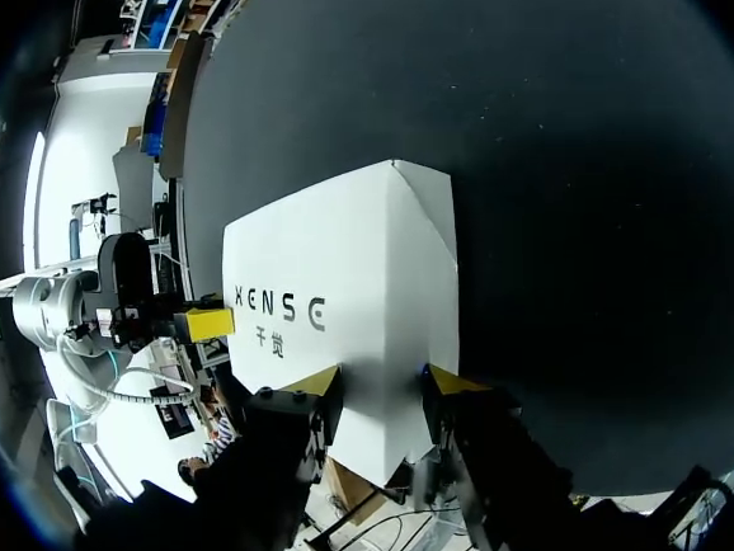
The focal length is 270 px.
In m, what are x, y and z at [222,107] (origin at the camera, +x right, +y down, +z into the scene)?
(-0.244, -0.275, 0.331)

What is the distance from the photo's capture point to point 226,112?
0.316 m

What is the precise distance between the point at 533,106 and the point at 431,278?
93 mm

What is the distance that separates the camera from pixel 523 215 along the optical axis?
0.321ft

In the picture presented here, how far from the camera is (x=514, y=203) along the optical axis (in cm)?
10.0

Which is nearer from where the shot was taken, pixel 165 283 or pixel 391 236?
pixel 391 236

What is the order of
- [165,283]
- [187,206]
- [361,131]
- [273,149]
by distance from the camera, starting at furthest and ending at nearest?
[165,283] → [187,206] → [273,149] → [361,131]

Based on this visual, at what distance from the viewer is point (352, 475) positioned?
3.260 feet

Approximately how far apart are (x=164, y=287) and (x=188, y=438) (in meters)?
2.374

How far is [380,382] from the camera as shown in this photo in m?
0.100

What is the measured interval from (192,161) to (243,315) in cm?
51.9

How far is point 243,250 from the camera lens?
190mm

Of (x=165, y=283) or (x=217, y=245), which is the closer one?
(x=217, y=245)

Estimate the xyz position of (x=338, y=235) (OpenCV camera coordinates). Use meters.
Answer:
(-0.012, -0.017, 0.114)

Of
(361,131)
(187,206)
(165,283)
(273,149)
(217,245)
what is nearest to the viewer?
(361,131)

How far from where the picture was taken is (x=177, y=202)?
103.9 cm

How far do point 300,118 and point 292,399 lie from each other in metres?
0.205

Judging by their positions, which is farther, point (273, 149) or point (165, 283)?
point (165, 283)

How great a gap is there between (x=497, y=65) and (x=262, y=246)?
0.569 feet

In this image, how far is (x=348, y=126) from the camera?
0.514 feet

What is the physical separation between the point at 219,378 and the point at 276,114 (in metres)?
1.648

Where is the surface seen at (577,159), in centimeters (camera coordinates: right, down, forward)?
(8.5, -4.8, 7.6)

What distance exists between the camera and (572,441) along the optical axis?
86 millimetres
